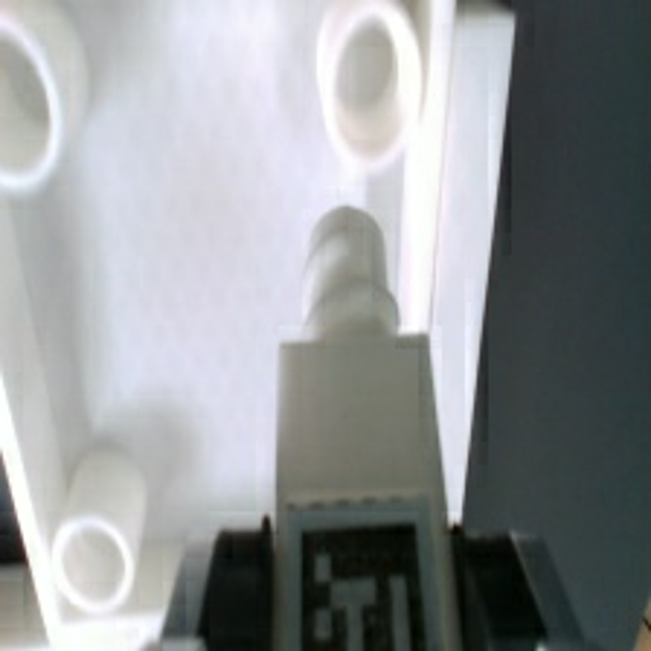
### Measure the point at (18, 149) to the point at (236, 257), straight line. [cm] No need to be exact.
8 centimeters

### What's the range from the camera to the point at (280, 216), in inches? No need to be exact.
Its depth is about 7 inches.

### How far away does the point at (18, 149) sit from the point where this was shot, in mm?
Around 164 millimeters.

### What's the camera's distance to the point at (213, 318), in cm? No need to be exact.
Roughly 19 centimeters.

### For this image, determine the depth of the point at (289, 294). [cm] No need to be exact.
The camera is 19 centimeters from the point at (289, 294).

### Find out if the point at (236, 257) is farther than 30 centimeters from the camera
no

